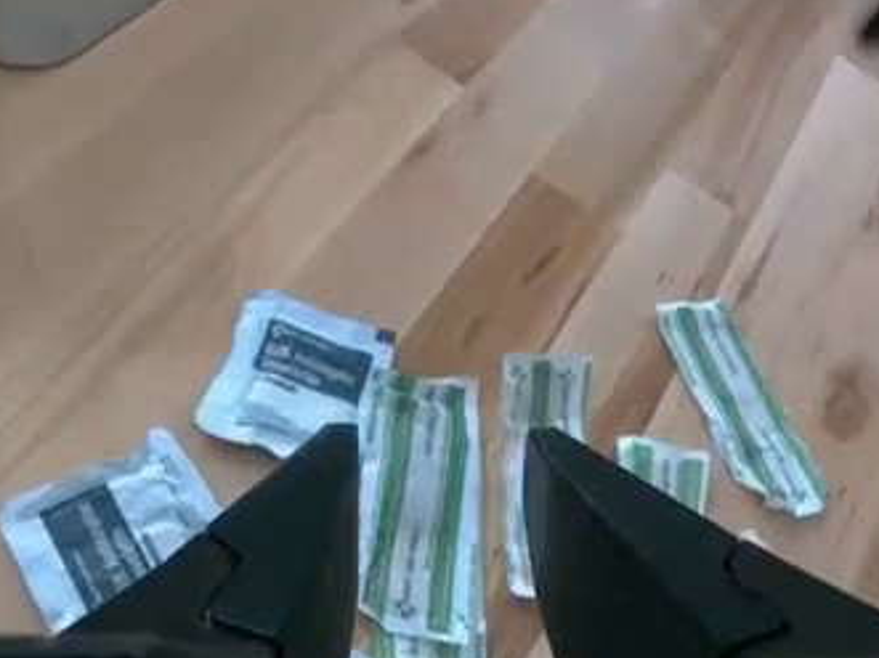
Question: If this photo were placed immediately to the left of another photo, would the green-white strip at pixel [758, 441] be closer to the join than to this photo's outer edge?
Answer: Yes

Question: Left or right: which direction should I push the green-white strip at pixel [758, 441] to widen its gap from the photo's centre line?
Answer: Right

